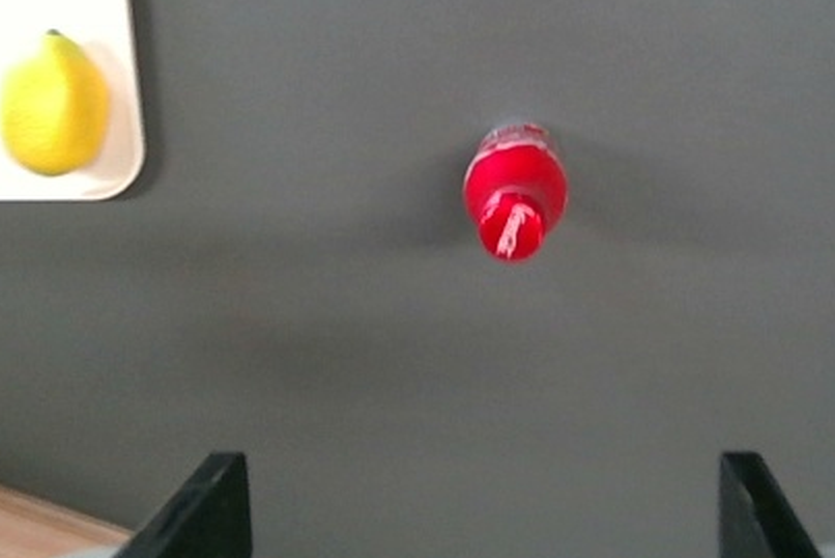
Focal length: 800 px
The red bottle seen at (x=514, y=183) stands 0.18m high.
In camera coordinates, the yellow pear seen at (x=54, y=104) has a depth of 0.46m.
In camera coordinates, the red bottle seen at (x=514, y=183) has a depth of 0.34m.
